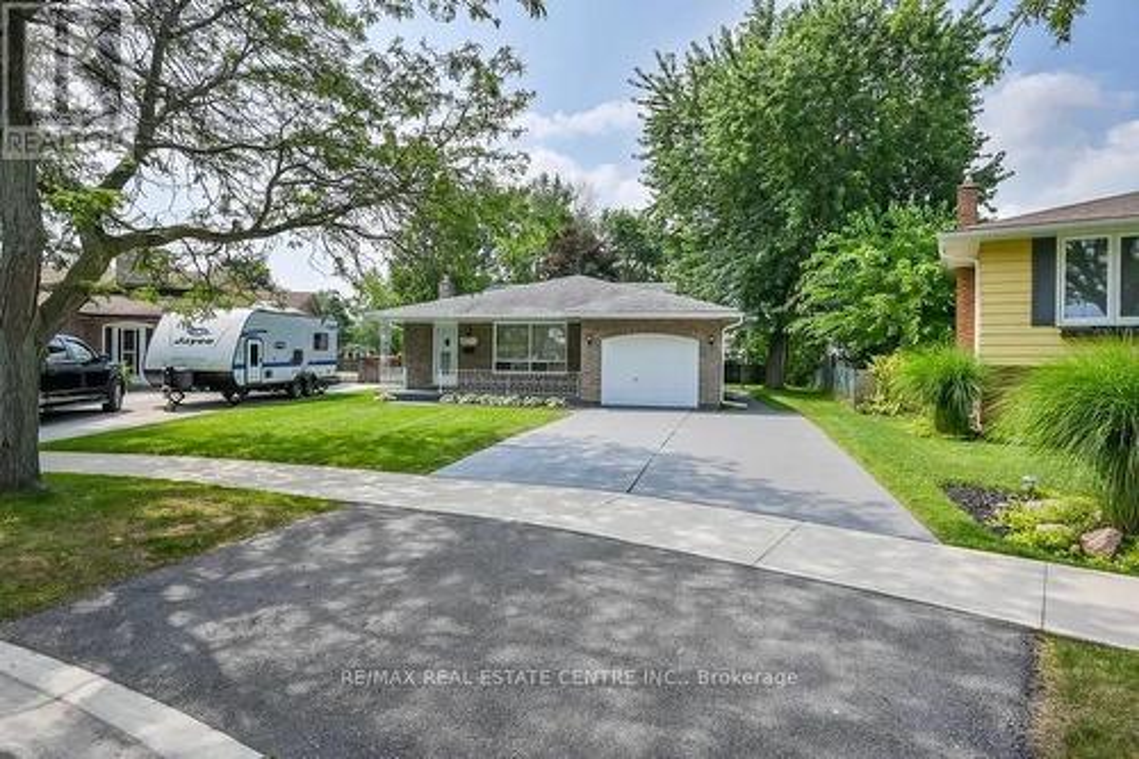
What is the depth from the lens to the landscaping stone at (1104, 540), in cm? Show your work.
Edges: (1079, 542), (1122, 542)
True size parallel to the image plane ≈ 36.8 cm
Apparent size = 1122 - 1079 = 43 px
Focal length ≈ 720 px
Distance from the camera = focal length · true size / apparent size = 720 · 36.8 / 43 = 616.2 cm
